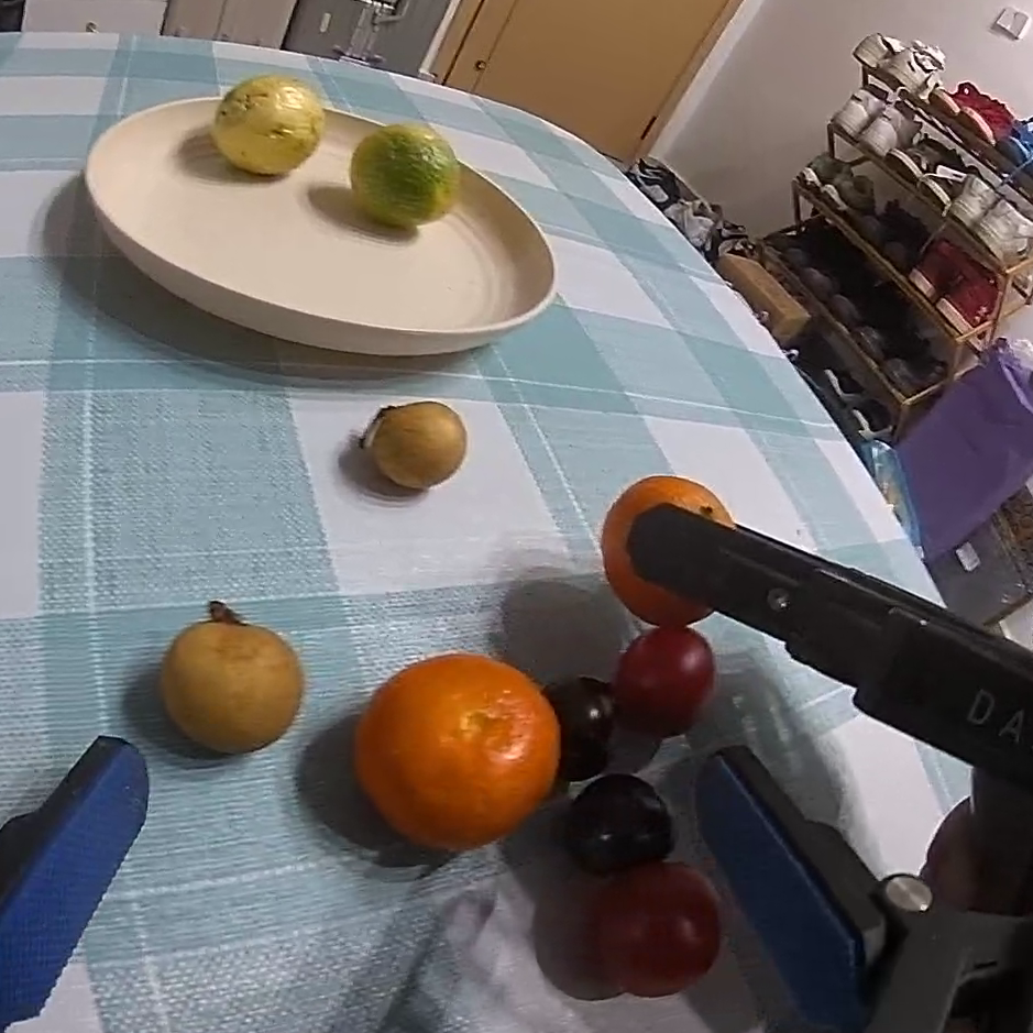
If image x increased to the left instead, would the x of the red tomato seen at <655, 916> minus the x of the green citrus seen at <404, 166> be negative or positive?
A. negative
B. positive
A
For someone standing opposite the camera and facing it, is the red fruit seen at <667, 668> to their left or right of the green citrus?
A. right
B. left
B
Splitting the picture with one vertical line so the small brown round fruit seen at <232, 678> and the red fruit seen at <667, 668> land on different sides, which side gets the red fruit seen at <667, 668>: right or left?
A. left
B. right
B
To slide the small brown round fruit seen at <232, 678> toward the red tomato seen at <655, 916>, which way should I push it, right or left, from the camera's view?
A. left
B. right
B
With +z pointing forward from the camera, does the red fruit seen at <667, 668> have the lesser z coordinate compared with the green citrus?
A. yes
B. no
A
